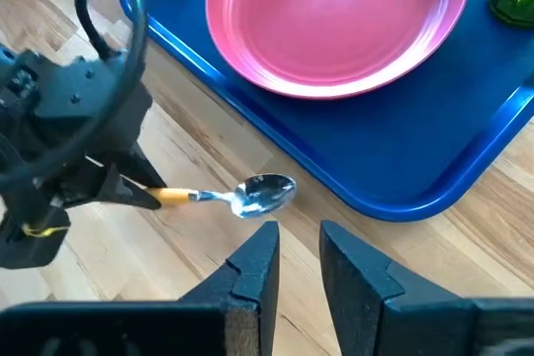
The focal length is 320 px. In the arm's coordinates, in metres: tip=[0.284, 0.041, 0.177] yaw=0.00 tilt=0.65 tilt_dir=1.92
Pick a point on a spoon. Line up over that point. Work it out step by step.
Spoon: pixel (262, 194)
Where the gripper would land: (338, 249)
Error right in the picture ≈ -0.058 m
Error up in the picture ≈ 0.045 m
Picture right, in the arm's axes = (cos(yaw), sin(yaw)) = (cos(0.00), sin(0.00)) = (1.000, 0.000)
Picture up, in the arm's axes = (-sin(yaw), cos(yaw)) = (0.000, 1.000)
Move = error right · picture right + error up · picture up = -0.058 · (1.000, 0.000) + 0.045 · (0.000, 1.000) = (-0.058, 0.045) m
New position = tip + move = (0.284, 0.041) + (-0.058, 0.045) = (0.226, 0.086) m
Distance to move = √((-0.058)² + 0.045²) = 0.073 m
Lined up already (within 0.02 m)? 0.073 ≥ 0.02, so no
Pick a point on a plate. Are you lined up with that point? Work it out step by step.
Plate: pixel (315, 48)
Where the gripper would land: (338, 249)
Error right in the picture ≈ -0.013 m
Error up in the picture ≈ 0.200 m
Picture right, in the arm's axes = (cos(yaw), sin(yaw)) = (cos(0.00), sin(0.00)) = (1.000, 0.000)
Picture up, in the arm's axes = (-sin(yaw), cos(yaw)) = (0.000, 1.000)
Move = error right · picture right + error up · picture up = -0.013 · (1.000, 0.000) + 0.200 · (0.000, 1.000) = (-0.013, 0.200) m
New position = tip + move = (0.284, 0.041) + (-0.013, 0.200) = (0.271, 0.241) m
Distance to move = √((-0.013)² + 0.200²) = 0.200 m
Lined up (within 0.02 m)? 0.200 ≥ 0.02, so no
